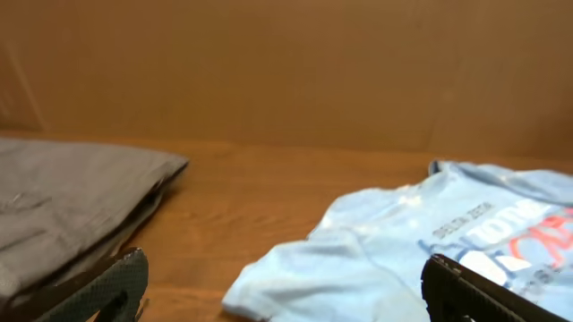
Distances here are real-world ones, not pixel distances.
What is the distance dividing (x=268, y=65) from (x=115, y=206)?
0.367 metres

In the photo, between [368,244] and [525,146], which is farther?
[525,146]

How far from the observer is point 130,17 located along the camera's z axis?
493mm

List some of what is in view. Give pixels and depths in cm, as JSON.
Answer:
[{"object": "brown wall", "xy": [286, 72], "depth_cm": 55.6}]

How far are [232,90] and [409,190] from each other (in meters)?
0.374

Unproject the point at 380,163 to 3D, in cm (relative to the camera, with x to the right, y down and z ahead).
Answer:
(18.7, 0.2, 58.7)

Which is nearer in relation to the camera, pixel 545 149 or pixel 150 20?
pixel 150 20

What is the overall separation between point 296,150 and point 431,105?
0.975 feet

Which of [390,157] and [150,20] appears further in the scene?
[390,157]

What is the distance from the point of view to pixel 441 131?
639 millimetres

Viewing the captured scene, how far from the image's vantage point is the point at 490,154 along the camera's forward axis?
0.674 metres

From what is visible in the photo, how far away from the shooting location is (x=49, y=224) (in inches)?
9.70

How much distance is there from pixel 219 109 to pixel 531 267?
1.797 feet

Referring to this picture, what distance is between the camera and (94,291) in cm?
7.0

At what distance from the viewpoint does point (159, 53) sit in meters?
0.526

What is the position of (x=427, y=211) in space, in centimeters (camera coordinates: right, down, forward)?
(21.1, 7.5, 43.8)

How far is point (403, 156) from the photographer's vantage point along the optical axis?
0.623m

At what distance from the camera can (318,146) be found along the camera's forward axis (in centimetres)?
63.6
